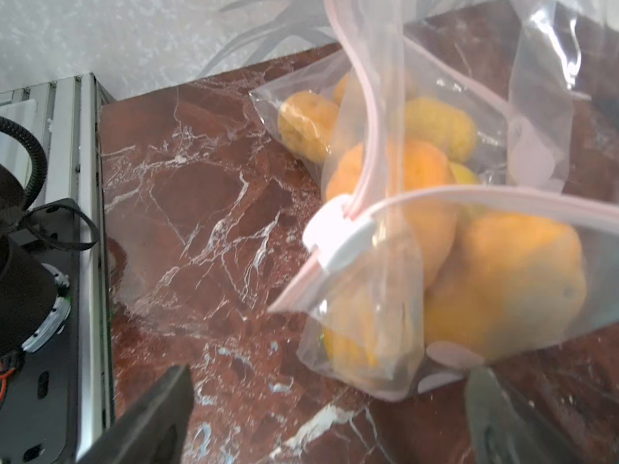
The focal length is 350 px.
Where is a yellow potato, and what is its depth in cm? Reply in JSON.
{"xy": [309, 114], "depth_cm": 31.2}
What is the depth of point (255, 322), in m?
0.253
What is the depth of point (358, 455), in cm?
20.3
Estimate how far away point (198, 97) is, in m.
0.427
